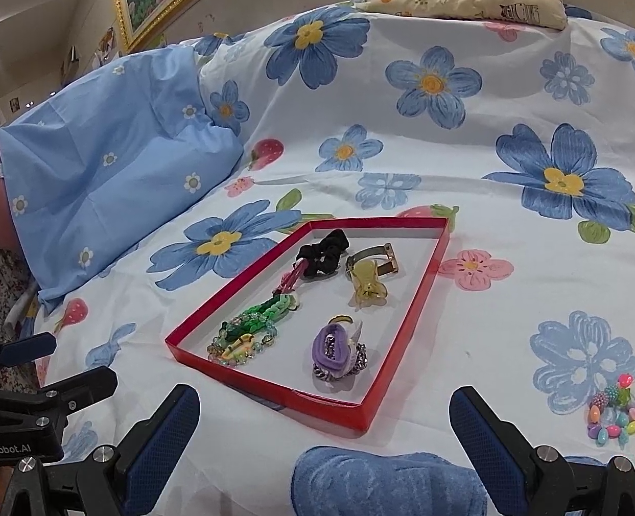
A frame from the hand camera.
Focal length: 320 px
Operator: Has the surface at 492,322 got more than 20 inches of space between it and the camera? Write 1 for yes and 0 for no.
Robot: 0
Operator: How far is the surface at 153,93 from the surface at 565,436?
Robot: The 3D distance between the surface at 153,93 and the surface at 565,436 comes to 44 inches.
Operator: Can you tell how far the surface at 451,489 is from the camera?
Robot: From where the picture was taken, the surface at 451,489 is about 4 inches away.
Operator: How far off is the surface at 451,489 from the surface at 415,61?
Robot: The estimated distance from the surface at 451,489 to the surface at 415,61 is 25 inches.
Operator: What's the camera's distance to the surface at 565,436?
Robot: The camera sees the surface at 565,436 at a depth of 5 inches.
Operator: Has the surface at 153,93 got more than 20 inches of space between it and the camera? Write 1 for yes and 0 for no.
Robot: 1
